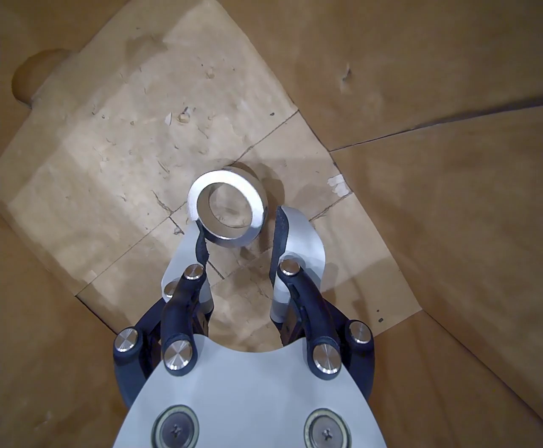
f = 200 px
The camera sees the spot at pixel 118,247 at a depth of 0.485 m.
Taking depth into account, the spot at pixel 167,171 and the spot at pixel 76,197 are 0.222 m apart.
Along the camera's viewing axis, the spot at pixel 86,232 is 0.477 m out.
The depth of the spot at pixel 115,240 is 0.481 m.
The distance from the camera to the spot at pixel 167,171 is 0.437 m.
Measured from the camera, the spot at pixel 238,201 is 0.433 m away.
In this image, the depth of the spot at pixel 76,197 is roughly 0.457 m.
